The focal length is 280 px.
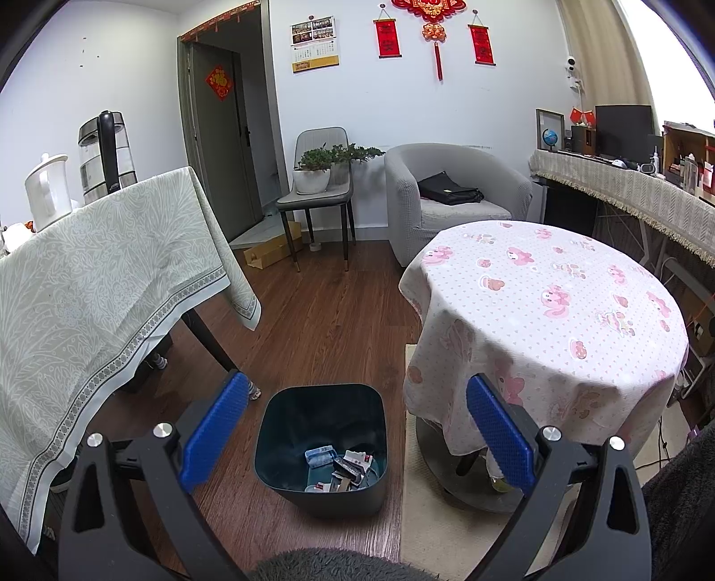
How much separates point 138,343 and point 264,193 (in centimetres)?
287.6

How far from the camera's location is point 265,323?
1.20 metres

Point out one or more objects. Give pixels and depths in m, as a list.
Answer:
- bin (321, 447): 0.612 m

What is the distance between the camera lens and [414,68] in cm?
126.9

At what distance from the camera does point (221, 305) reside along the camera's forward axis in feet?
4.55

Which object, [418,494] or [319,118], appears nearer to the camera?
[418,494]

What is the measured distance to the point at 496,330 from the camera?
250mm

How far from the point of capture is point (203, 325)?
655mm

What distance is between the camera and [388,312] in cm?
117.9

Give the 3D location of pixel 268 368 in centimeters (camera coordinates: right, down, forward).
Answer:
(-32.1, 26.7, 95.8)

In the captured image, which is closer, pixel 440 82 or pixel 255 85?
pixel 440 82

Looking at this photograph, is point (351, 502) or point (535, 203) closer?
point (351, 502)

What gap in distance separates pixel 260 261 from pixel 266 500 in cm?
144.0

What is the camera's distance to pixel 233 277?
605mm

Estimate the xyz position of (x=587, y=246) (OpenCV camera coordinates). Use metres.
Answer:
(0.486, -0.105, 0.414)

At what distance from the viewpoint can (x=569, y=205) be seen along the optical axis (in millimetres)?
1281

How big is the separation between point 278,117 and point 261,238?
1066 millimetres

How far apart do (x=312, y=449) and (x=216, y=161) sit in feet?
7.99
